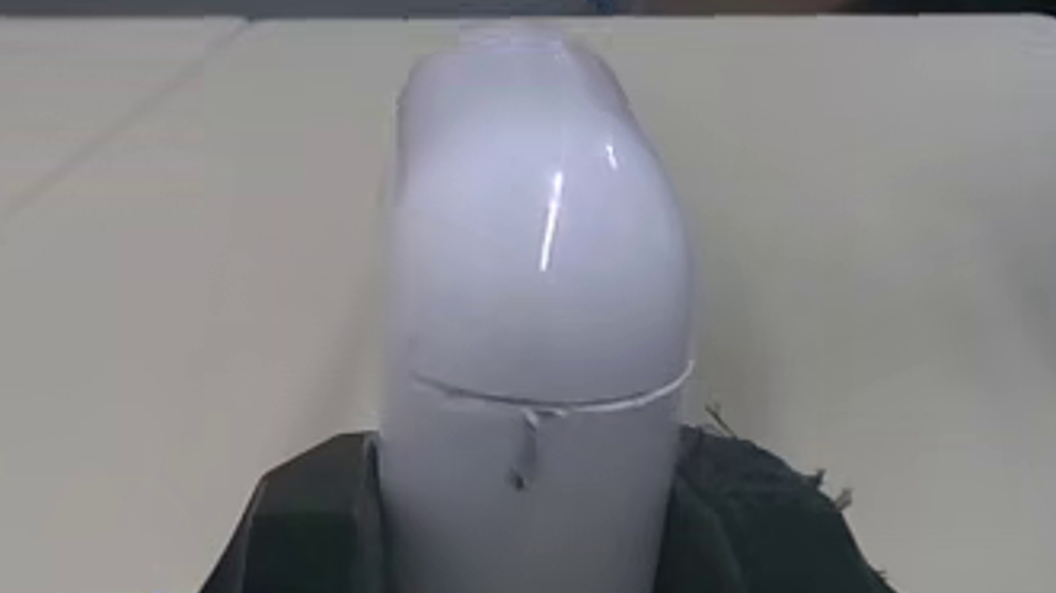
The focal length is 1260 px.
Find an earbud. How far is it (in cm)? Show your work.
Pixel: (537, 329)
Edge pixels: (390, 360), (687, 374)
Size in pixels = √((687 − 390)² + (374 − 360)²) = 297 px
Real size ≈ 1.9 cm
Depth = focal length × real size ÷ size in pixels = 1260 × 1.9 ÷ 297 = 8.1 cm
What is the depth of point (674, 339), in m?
0.080
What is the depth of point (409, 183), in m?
0.085
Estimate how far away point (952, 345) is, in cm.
30.6
